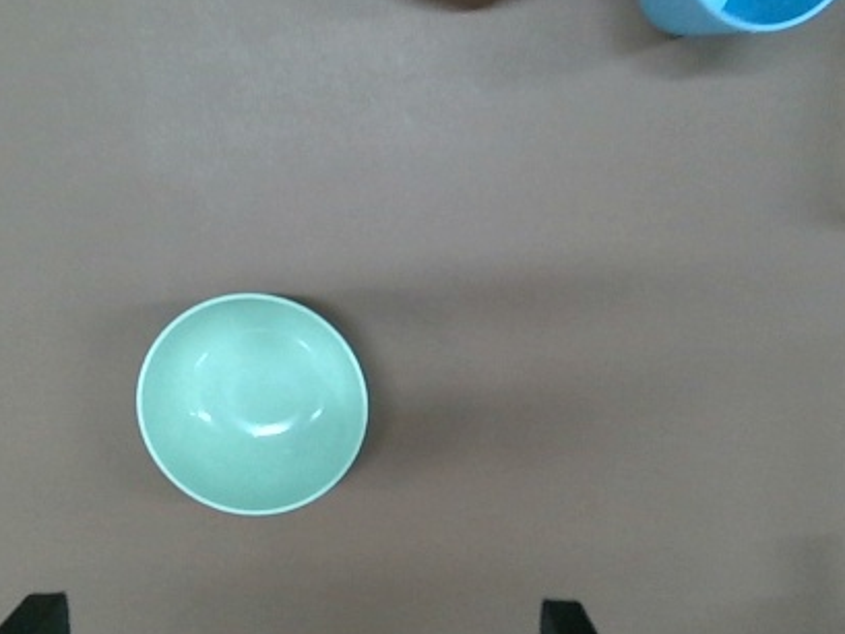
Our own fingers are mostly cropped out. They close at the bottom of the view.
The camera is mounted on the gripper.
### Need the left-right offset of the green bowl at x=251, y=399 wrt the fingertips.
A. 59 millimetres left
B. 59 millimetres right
A. 59 millimetres left

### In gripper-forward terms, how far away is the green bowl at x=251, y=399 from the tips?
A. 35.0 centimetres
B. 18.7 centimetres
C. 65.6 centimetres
A. 35.0 centimetres

